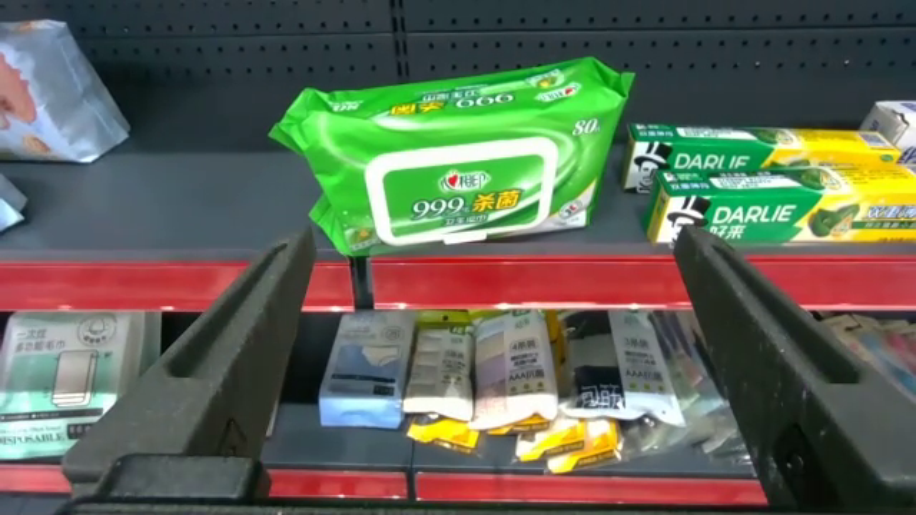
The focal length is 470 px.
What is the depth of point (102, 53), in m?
0.532
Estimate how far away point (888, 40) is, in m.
0.540
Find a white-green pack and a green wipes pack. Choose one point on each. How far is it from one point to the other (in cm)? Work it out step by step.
White-green pack: pixel (78, 355), depth ≈ 67.6 cm
Green wipes pack: pixel (460, 159), depth ≈ 29.2 cm
Offset across the image ≈ 58.0 cm
Depth offset = 67.6 − 29.2 = 38.4 cm
Distance = √(offset across the image² + depth offset²) = √(58.0² + 38.4²) = 69.6 cm
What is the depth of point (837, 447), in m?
0.070
